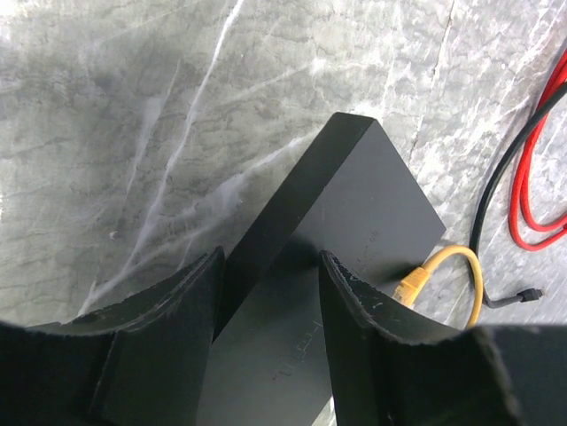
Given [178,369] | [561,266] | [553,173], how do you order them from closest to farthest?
1. [178,369]
2. [553,173]
3. [561,266]

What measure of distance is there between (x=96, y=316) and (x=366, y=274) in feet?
0.426

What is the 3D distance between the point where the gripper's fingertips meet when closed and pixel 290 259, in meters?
0.011

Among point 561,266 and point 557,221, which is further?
point 561,266

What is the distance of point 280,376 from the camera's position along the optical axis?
0.165 m

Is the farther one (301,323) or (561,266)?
(561,266)

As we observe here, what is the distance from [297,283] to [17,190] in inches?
4.14

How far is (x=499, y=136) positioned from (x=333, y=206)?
0.182 metres

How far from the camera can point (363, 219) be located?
0.160 meters

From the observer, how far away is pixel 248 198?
0.152 metres

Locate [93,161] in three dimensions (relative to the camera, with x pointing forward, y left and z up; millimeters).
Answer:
(114, 62, 18)

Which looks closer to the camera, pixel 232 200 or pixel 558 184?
pixel 232 200

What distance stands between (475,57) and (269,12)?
14.4 centimetres

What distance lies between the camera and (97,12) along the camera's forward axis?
0.101m

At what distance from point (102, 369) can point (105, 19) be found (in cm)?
10.0

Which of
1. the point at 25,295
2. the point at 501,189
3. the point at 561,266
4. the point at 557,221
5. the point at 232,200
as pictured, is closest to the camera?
the point at 25,295

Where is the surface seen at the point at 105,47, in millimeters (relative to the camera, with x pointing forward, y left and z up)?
(105, 54, 51)

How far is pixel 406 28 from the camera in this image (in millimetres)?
169

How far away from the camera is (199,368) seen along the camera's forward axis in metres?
0.114

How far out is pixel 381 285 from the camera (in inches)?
7.32

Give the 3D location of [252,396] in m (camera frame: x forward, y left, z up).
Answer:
(0.158, 0.014, -0.083)

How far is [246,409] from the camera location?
6.26 inches

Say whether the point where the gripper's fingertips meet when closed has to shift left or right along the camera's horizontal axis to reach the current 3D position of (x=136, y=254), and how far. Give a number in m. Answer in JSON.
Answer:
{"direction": "left", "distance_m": 0.050}

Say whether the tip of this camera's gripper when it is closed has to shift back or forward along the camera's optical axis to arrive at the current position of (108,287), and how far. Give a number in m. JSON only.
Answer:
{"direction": "back", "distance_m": 0.018}

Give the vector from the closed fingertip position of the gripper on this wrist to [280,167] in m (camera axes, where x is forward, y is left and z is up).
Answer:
(0.006, -0.005, 0.039)

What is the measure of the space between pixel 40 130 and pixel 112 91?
24 mm

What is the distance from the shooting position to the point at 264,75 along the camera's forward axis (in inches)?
5.38
